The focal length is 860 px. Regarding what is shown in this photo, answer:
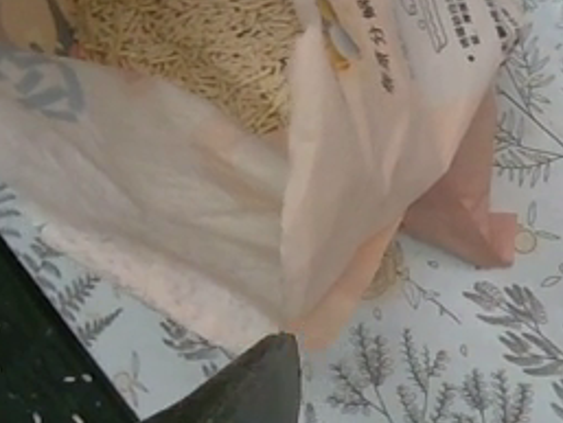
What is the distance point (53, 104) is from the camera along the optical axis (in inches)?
8.62

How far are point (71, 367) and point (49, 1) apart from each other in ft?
0.538

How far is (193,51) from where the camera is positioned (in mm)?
298

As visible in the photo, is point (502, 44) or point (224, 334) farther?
point (502, 44)

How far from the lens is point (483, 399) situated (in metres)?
0.323

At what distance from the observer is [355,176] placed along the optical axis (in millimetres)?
179

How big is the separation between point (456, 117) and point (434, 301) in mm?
129

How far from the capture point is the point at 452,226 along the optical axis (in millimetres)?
313

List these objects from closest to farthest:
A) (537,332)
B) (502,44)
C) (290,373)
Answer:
(290,373) < (502,44) < (537,332)

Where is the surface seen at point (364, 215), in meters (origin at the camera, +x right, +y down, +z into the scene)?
(0.019, 0.001, 0.190)

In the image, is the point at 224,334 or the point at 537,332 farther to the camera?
the point at 537,332

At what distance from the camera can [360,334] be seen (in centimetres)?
34.4

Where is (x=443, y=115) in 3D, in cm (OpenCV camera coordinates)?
(4.1, -2.5, 21.7)

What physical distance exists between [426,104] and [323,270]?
0.184 ft

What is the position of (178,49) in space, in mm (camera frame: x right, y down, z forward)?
(-33, -54, 301)

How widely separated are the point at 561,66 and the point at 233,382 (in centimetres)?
25.8

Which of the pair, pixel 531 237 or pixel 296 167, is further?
pixel 531 237

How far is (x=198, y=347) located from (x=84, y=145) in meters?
0.173

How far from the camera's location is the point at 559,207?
32.4 cm

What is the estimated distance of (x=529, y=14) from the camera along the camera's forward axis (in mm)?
341

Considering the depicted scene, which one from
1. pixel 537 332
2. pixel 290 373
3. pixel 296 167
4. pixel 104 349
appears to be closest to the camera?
pixel 290 373

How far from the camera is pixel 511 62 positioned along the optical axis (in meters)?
0.341

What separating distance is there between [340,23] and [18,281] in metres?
0.273
